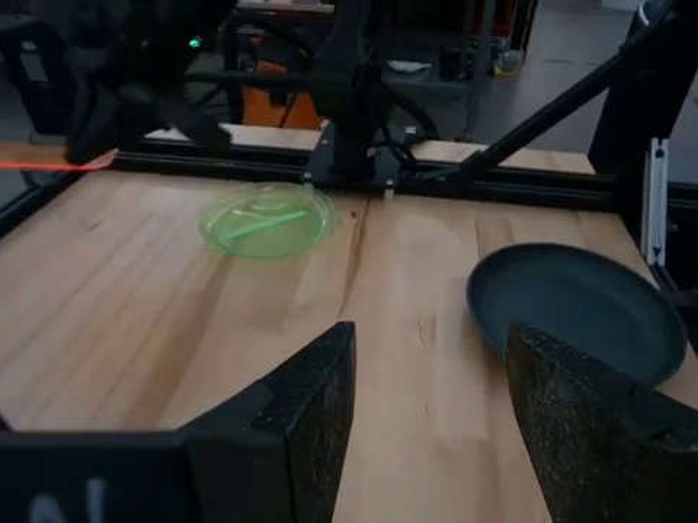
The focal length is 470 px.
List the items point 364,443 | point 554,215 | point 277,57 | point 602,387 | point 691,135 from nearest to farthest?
point 602,387 → point 364,443 → point 554,215 → point 277,57 → point 691,135

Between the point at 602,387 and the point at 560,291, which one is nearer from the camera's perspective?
the point at 602,387

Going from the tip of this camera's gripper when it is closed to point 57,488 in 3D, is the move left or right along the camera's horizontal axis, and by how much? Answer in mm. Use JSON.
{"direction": "left", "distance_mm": 43}

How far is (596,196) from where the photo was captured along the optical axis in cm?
60.4

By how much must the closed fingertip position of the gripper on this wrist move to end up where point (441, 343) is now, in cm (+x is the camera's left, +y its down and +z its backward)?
(-6.4, 5.5, -31.6)

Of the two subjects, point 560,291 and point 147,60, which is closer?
point 147,60

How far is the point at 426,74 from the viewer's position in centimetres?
311.3

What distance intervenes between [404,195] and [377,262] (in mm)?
155

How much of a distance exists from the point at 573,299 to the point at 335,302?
24.1 cm

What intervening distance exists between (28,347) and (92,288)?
0.081 metres

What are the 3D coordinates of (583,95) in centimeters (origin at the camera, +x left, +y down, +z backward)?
(-27.2, -19.3, -52.0)

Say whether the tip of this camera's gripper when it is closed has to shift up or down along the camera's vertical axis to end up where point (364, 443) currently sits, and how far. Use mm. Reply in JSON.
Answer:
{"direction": "down", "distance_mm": 114}

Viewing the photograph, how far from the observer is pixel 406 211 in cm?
60.7

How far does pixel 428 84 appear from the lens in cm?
298.8

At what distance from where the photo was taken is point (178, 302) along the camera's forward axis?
0.472 metres

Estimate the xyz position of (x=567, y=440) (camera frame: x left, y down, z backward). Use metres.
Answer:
(-0.036, 0.030, -0.074)

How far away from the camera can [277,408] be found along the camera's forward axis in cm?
6.7

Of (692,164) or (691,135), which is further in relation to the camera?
(691,135)

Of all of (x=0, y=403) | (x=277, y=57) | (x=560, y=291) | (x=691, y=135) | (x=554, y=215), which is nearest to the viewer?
(x=0, y=403)

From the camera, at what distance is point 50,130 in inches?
112.08

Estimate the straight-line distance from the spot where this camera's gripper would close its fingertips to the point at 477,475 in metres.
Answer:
0.262

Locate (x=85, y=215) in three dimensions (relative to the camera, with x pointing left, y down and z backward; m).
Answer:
(0.316, -0.055, -0.598)

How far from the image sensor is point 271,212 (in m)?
0.596

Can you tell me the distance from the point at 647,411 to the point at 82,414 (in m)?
0.405

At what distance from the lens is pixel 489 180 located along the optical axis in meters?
0.640

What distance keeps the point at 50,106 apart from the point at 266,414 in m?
3.292

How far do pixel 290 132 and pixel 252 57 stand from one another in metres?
1.942
